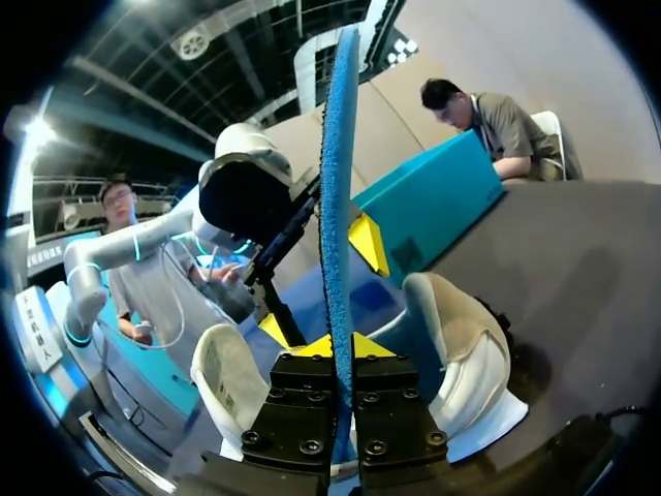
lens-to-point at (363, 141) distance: 80.8 inches
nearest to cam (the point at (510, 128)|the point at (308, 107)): the point at (510, 128)
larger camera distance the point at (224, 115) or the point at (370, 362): the point at (224, 115)
